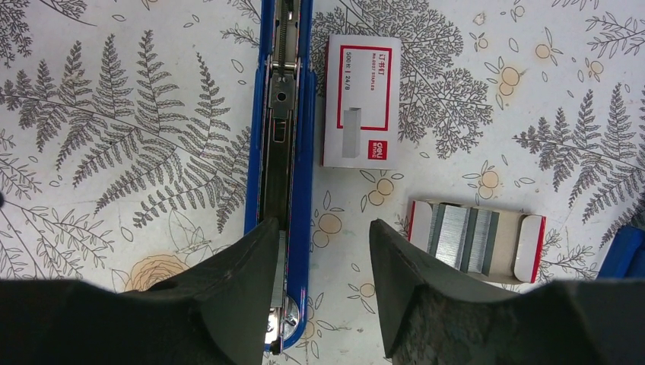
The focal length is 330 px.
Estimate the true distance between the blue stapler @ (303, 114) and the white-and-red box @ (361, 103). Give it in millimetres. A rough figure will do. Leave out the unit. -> 34
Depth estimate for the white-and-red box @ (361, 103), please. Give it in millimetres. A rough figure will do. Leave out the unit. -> 170
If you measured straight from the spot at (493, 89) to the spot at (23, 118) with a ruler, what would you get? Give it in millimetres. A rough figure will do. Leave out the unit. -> 256
